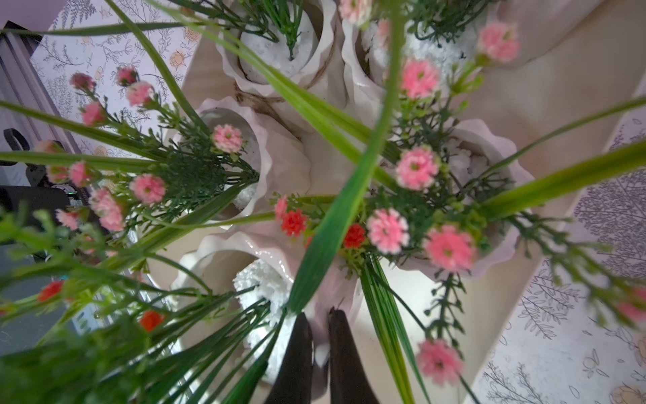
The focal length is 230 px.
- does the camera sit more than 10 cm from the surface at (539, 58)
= Yes.
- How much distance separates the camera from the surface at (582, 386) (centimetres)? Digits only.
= 17.0
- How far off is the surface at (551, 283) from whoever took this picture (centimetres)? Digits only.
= 17.6
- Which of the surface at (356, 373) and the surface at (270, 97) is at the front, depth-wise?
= surface at (356, 373)
